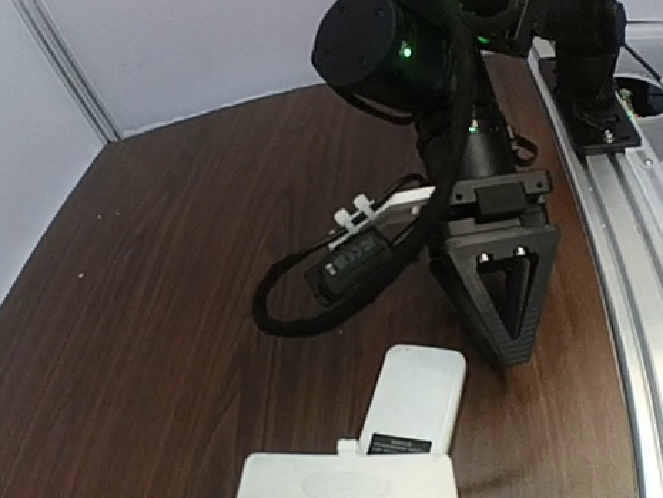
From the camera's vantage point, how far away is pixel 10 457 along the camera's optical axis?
366mm

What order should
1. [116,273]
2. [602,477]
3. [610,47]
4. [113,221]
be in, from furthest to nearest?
[113,221] → [116,273] → [610,47] → [602,477]

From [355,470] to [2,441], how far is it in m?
0.468

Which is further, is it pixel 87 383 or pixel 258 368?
pixel 87 383

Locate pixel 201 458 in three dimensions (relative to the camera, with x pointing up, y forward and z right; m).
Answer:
(-0.149, 0.314, -0.094)

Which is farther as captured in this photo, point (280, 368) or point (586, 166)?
point (586, 166)

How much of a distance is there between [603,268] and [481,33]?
7.56 inches

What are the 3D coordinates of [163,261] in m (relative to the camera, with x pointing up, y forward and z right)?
(-0.012, 0.489, -0.178)

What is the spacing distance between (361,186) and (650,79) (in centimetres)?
37.1

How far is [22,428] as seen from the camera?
387 mm

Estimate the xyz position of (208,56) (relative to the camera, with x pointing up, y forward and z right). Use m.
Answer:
(0.317, 0.731, -0.200)

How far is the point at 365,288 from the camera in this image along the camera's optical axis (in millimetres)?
259

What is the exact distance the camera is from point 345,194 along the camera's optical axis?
468 millimetres

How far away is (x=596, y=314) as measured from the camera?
0.971ft

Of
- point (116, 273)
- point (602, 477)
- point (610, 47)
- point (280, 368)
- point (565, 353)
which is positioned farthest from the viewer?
point (116, 273)

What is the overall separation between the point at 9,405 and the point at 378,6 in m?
0.505

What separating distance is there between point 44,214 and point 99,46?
309 mm

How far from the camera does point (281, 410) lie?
323 millimetres

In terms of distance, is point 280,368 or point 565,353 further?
point 280,368

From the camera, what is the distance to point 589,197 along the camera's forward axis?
0.370 meters

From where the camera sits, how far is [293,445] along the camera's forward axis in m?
0.301

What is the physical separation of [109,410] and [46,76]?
652 millimetres

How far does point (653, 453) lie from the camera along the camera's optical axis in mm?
220
